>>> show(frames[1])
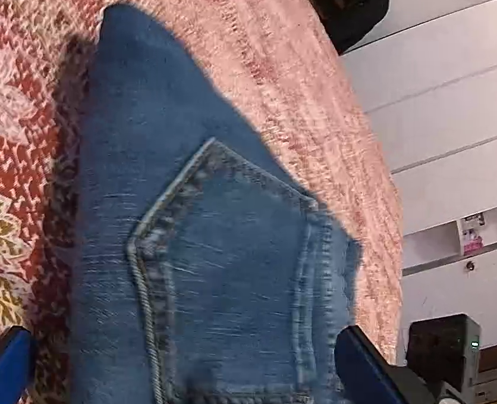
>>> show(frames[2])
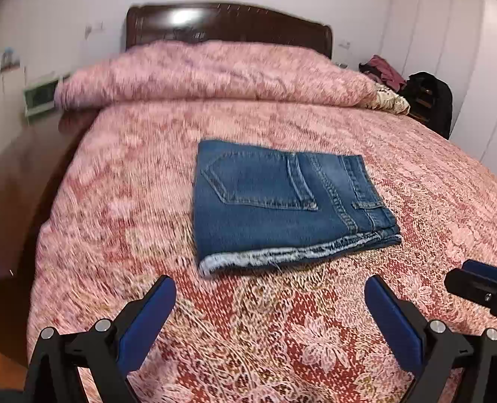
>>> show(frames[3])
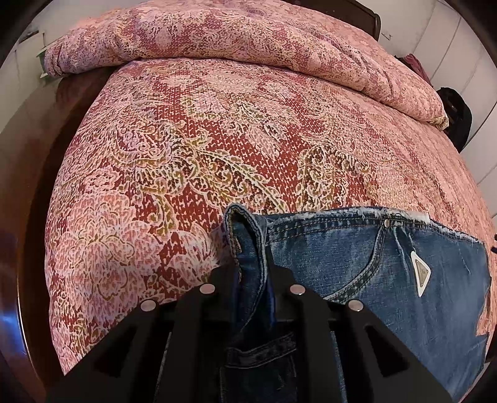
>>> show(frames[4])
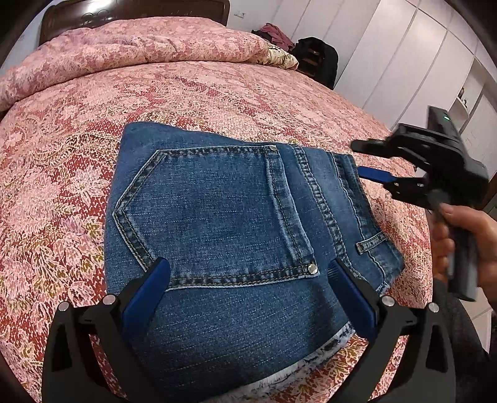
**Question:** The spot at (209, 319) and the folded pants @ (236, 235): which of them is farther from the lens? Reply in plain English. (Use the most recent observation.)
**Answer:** The folded pants @ (236, 235) are farther.

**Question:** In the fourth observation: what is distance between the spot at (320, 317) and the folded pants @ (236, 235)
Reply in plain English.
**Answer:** The distance is about 8.5 cm.

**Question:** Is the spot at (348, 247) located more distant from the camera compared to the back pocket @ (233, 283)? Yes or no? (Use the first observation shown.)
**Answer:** Yes

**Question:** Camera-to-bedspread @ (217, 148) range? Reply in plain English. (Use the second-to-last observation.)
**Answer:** It's 14.2 cm away.

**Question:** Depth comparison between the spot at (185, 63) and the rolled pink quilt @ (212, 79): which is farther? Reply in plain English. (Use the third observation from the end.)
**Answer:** That's the spot at (185, 63).

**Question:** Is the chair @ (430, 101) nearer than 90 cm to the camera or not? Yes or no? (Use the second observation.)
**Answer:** No

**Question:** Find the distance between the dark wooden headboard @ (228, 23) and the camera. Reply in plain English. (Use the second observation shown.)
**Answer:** Depth: 143.6 cm.

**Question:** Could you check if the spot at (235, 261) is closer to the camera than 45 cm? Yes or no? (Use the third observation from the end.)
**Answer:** Yes

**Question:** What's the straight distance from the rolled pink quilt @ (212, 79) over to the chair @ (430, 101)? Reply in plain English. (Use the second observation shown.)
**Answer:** I get 205.9 cm.

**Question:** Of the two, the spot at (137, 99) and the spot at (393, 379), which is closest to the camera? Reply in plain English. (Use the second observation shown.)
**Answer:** The closer one is the spot at (393, 379).

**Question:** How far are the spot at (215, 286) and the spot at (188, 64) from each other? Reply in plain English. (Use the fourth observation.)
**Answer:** It's about 68.6 cm.

